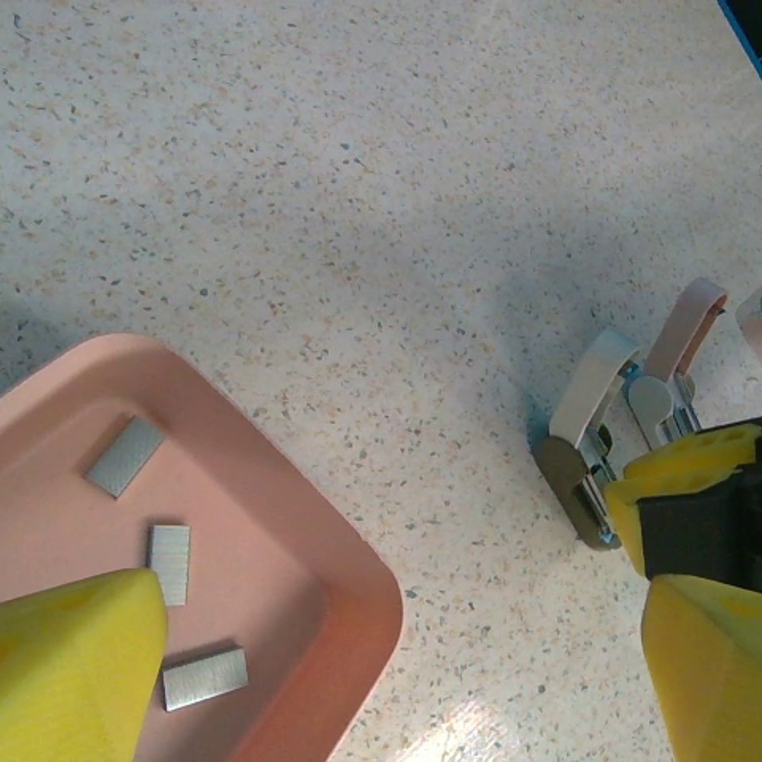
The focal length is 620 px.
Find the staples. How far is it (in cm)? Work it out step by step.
Pixel: (170, 564)
Endpoints: (169, 524), (169, 607)
Apparent size = 607 − 524 = 83 px
Real size ≈ 2.6 cm
Distance from the camera = focal length × real size ÷ apparent size = 620 × 2.6 ÷ 83 = 19.4 cm
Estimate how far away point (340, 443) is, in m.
0.249
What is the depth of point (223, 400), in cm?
18.5
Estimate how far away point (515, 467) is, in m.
0.290
